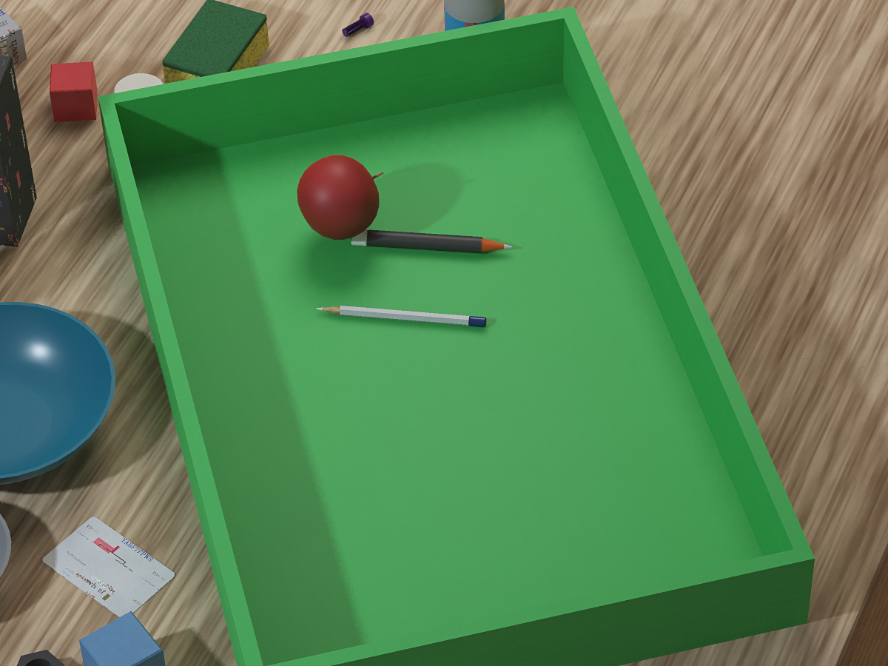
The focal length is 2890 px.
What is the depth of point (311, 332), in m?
2.257
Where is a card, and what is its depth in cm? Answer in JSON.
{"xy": [108, 567], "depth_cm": 210.7}
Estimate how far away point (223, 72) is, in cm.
241.3
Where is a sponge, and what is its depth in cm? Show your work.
Pixel: (217, 42)
Edges: (175, 44), (266, 26)
Apparent size = √((266 − 175)² + (44 − 26)²) = 93 px
Actual size ≈ 8.1 cm
Depth = focal length × actual size / apparent size = 2890 × 8.1 / 93 = 251.7 cm
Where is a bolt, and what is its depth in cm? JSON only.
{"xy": [359, 24], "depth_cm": 249.0}
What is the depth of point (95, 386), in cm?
219.8
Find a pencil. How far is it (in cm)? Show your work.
Pixel: (407, 316)
Edges: (317, 308), (485, 322)
Apparent size = √((485 − 317)² + (322 − 308)²) = 169 px
Actual size ≈ 13.3 cm
Depth = focal length × actual size / apparent size = 2890 × 13.3 / 169 = 227.4 cm
